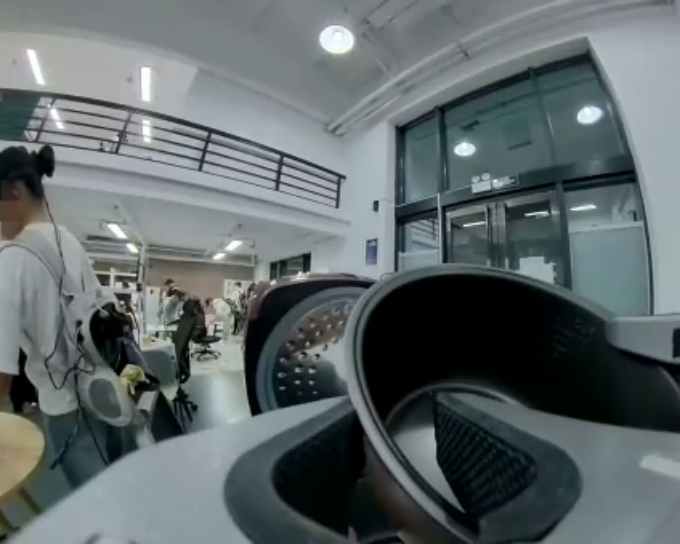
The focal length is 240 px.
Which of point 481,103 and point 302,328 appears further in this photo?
point 481,103

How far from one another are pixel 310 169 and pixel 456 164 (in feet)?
8.776

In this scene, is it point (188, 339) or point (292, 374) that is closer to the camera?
point (292, 374)

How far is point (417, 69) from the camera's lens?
9.873 feet

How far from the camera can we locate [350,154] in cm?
486.6

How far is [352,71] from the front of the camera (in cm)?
356.3

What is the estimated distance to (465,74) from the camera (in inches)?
106.76

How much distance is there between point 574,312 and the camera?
0.114m

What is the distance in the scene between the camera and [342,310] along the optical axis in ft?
0.990

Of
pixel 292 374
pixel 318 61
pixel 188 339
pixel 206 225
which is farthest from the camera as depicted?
pixel 206 225

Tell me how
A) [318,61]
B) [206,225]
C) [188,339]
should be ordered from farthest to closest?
[206,225], [318,61], [188,339]

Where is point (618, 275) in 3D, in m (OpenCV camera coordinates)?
(2.823, 0.007, 1.473)

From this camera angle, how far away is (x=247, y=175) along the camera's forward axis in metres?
3.876

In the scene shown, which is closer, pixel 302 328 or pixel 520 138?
pixel 302 328

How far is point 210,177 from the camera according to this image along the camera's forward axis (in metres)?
3.256

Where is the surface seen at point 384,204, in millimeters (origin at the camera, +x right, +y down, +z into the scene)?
(720, -1153, 3976)

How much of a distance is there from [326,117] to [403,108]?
1715mm

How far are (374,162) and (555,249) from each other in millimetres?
3355

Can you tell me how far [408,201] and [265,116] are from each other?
302.5 cm

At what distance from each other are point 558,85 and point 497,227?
2.249 meters

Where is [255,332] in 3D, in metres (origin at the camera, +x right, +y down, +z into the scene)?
(-0.087, 0.061, 0.246)

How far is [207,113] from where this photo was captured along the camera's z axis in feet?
11.292

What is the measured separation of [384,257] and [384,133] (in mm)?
2351
